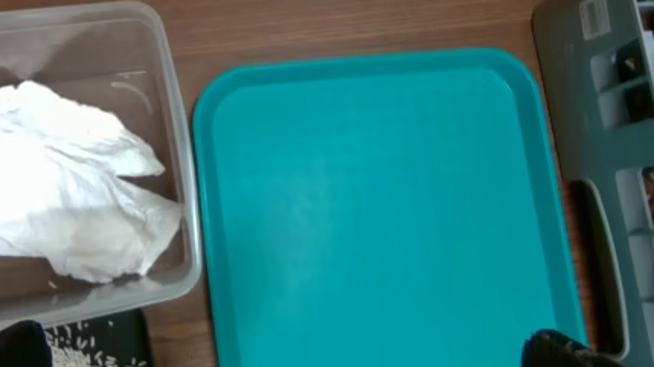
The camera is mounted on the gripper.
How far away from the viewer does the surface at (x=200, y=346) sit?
0.376 meters.
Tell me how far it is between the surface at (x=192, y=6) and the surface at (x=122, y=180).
0.158 meters.
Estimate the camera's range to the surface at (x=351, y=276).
0.408 meters.
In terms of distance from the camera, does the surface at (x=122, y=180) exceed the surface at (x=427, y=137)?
Nope.
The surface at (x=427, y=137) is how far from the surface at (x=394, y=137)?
0.031 meters.
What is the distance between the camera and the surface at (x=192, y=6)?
0.407 meters.
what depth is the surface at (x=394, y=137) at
0.432 meters.
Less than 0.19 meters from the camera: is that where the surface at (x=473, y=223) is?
Nope.
